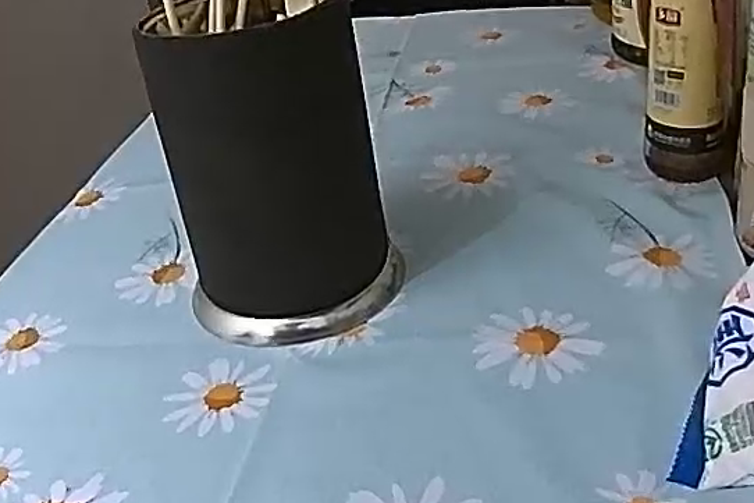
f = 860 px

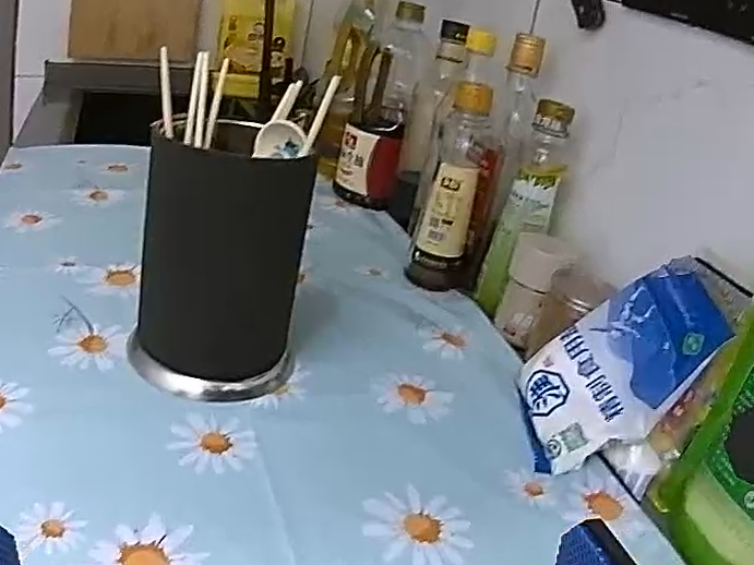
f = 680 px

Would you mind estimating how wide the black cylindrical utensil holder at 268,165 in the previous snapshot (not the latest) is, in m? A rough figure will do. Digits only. 0.10
